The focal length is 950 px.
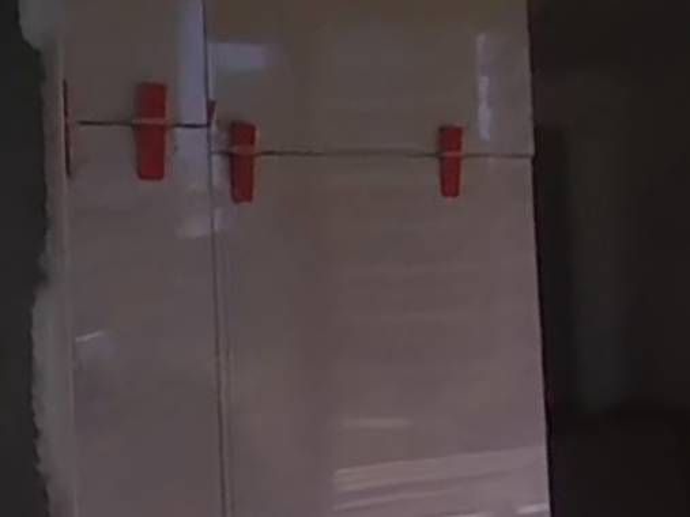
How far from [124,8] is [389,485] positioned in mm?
1643

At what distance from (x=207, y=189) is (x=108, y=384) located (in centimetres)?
17.0

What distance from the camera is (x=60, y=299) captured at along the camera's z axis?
23.4 cm

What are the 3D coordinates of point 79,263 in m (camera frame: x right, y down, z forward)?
(-0.204, 0.004, 0.739)

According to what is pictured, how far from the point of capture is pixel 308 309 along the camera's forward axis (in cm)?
227.0

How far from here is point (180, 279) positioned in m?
0.742

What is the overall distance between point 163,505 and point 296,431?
1.528m

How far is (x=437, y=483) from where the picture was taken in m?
2.108

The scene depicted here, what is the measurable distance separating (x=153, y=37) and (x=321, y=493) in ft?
5.523

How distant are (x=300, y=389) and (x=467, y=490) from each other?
460 mm

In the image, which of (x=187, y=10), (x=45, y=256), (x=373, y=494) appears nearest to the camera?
(x=45, y=256)

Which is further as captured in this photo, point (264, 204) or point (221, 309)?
point (264, 204)

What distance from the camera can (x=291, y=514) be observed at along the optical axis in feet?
7.470

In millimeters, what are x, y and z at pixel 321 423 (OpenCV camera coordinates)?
(-55, 391, 2255)

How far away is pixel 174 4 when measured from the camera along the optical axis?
71.3 centimetres

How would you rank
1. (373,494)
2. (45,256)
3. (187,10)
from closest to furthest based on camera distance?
(45,256), (187,10), (373,494)

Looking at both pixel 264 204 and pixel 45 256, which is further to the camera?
pixel 264 204

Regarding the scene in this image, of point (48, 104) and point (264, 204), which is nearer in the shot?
point (48, 104)

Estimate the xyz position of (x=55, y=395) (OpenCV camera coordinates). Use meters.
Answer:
(-0.071, 0.033, 0.234)

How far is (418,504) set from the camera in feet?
7.026

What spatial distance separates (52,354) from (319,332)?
205.7 centimetres

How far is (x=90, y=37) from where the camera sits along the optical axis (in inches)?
27.64

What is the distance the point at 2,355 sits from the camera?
239mm
